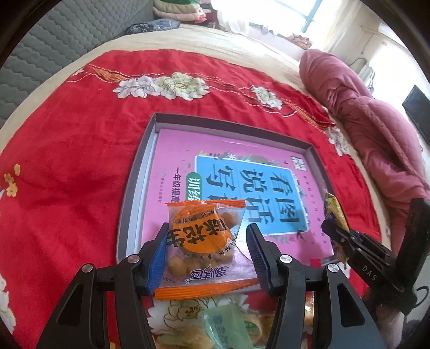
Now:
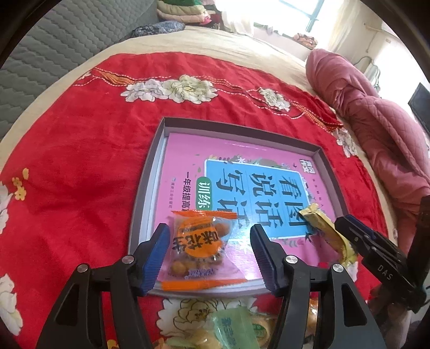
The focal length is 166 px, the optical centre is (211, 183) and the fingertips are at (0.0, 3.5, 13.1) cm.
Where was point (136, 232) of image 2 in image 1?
[125, 226]
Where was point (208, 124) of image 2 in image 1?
[199, 120]
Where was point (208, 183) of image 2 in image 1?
[198, 179]
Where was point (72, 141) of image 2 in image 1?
[64, 137]
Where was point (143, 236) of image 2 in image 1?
[133, 231]
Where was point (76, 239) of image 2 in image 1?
[67, 234]
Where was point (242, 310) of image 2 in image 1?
[233, 307]
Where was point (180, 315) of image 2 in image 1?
[170, 313]
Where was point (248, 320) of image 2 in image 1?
[240, 318]
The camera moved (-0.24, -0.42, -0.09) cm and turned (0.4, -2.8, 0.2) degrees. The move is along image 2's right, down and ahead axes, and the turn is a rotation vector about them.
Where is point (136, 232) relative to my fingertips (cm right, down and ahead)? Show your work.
Same point in image 1: (125, 226)
Lens distortion: too large to triangulate
Depth ≈ 14.0 cm
Right of the camera ≈ -7.1 cm
Down from the camera ≈ 4.6 cm
Offset = (right, down, depth) − fingertips = (-7.1, 4.6, 14.0) − (0.0, 3.5, 13.1) = (-7.1, 1.1, 0.9) cm
Between the fingers? no
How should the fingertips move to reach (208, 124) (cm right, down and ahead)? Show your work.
Same point in image 1: (199, 120)
Lens distortion: small
With the camera's turn undone = (199, 120) rotated by (-0.4, 2.8, -0.2) degrees = (207, 121)
Parallax in y = 121 − 124 = -3 px, too small to triangulate
Depth ≈ 24.1 cm
Right of the camera ≈ -0.5 cm
Down from the camera ≈ -9.1 cm
Offset = (right, down, depth) − fingertips = (-0.5, -9.1, 24.1) − (0.0, 3.5, 13.1) = (-0.5, -12.6, 11.0) cm
Between the fingers? no
